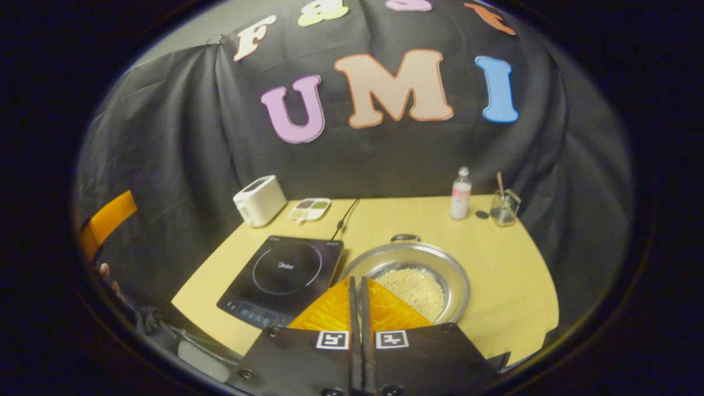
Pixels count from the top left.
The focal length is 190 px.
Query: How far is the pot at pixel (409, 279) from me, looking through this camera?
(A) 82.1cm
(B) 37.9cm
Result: (B) 37.9cm
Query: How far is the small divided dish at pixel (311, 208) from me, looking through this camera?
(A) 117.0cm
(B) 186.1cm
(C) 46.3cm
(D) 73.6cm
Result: (D) 73.6cm
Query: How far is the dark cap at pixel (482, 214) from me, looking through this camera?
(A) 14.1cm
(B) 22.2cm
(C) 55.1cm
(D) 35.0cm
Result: (C) 55.1cm
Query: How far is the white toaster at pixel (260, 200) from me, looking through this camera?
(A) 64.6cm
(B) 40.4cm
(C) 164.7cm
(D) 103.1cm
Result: (A) 64.6cm
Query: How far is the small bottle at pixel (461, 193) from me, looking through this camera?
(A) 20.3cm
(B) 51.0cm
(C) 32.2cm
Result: (B) 51.0cm
